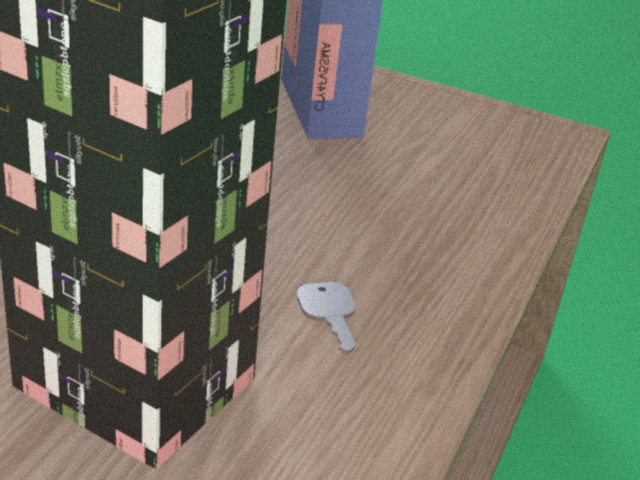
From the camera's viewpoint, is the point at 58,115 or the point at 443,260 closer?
the point at 58,115

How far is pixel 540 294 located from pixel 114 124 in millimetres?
510

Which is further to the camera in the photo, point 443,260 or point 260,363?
point 443,260

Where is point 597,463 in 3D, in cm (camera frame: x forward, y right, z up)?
(70.5, 19.8, -16.0)

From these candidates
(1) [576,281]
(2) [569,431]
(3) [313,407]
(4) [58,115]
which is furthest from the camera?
(1) [576,281]

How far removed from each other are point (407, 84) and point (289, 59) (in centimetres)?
9.6

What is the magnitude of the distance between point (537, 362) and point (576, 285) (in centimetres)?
13.8

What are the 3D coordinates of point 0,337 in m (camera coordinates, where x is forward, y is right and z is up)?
(0.443, -0.143, -0.044)

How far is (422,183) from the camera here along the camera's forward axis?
59.7cm

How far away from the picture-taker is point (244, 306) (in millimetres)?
400

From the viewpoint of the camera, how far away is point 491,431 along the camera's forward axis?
2.321ft

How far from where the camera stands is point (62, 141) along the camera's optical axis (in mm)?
331

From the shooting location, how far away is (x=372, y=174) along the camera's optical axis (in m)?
0.600

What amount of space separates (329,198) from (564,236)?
0.235 metres

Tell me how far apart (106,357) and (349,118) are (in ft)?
0.985

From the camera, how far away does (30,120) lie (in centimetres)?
33.5

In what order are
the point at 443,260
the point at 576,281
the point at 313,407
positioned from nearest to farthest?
the point at 313,407 → the point at 443,260 → the point at 576,281

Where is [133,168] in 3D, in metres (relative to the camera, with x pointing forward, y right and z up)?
(0.318, -0.060, 0.023)

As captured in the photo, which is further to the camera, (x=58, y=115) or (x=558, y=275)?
(x=558, y=275)

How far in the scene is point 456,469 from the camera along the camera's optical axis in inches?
26.50

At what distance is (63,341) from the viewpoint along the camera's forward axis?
0.382 m

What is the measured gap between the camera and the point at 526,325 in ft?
2.553

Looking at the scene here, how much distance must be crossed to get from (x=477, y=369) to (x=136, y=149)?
0.704 ft
